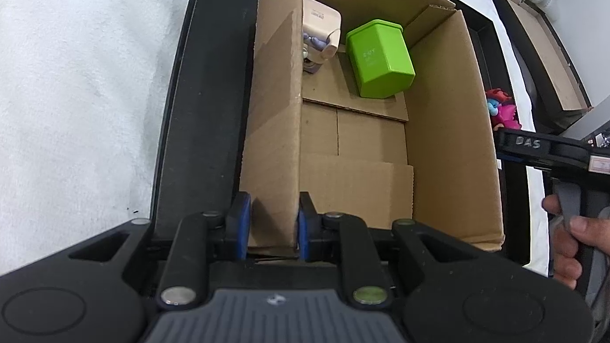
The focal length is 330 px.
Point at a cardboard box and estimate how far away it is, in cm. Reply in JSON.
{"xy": [274, 109], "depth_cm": 16.9}
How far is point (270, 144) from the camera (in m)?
0.165
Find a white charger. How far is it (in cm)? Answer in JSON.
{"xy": [320, 26], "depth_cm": 22.9}
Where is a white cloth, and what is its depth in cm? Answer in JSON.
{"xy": [37, 26], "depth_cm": 20.4}
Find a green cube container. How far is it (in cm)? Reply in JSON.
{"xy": [380, 63], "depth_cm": 24.2}
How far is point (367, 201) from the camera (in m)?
0.242
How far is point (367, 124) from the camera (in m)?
0.270
